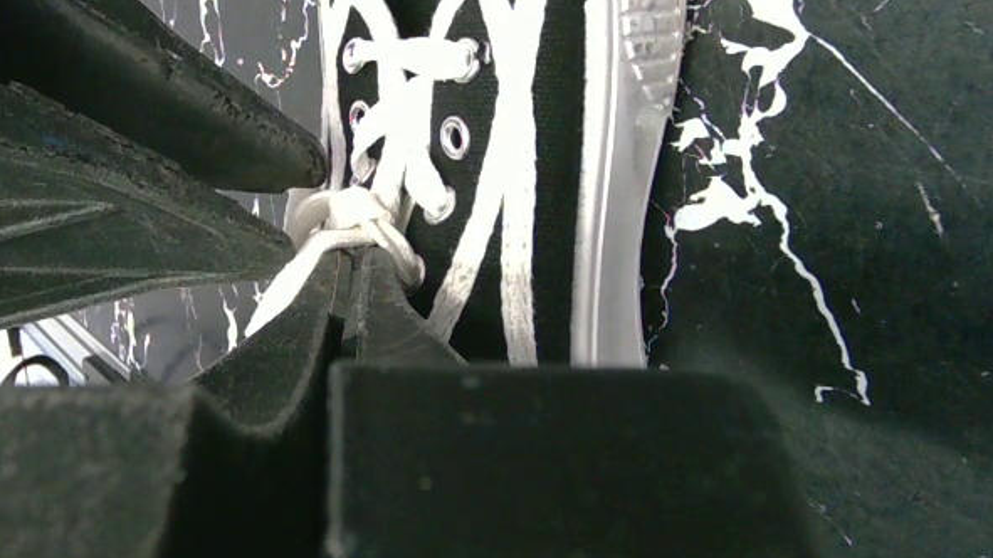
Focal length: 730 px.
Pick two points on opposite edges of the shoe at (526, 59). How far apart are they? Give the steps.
Physical span ~ 8.4 cm
Endpoints: (322, 35), (676, 78)
Span in the image = sqrt((676 - 322)**2 + (78 - 35)**2) = 357 px
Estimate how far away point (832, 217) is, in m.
0.143
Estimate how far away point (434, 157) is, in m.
0.146
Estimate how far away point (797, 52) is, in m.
0.142
